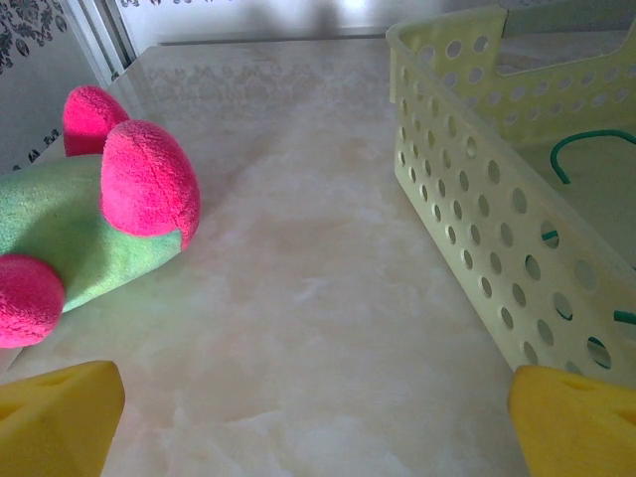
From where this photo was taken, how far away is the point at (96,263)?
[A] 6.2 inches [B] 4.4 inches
[A]
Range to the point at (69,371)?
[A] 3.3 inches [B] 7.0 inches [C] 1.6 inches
[A]
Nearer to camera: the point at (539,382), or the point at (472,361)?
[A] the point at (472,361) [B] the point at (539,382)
[B]
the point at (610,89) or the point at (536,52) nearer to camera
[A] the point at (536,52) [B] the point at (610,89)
[B]
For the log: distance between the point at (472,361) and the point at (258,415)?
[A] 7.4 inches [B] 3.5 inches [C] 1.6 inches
[B]
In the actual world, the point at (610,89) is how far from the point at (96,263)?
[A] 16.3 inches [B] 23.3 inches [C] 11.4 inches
[C]
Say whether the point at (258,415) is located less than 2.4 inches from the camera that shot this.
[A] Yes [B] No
[B]
